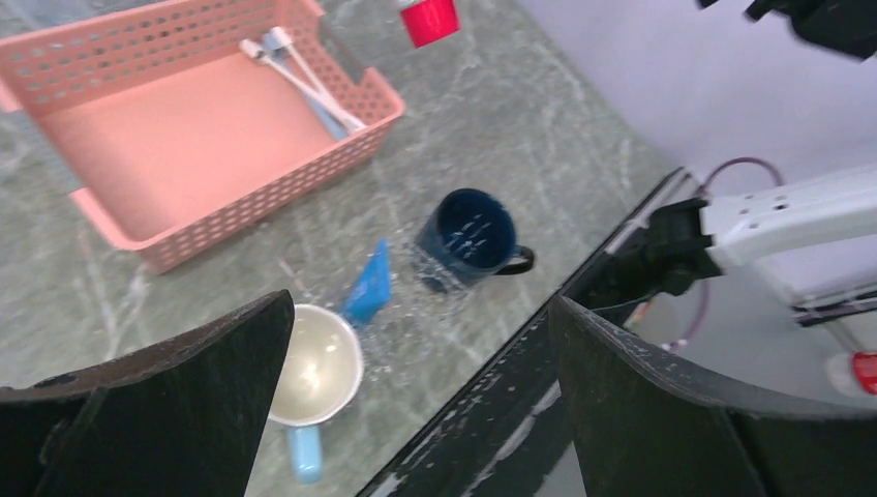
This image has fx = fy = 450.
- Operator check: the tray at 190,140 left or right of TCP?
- left
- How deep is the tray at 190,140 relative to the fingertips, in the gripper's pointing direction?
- 11.6in
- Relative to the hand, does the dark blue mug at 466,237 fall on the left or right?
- right
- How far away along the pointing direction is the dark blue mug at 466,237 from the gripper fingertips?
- 9.9in
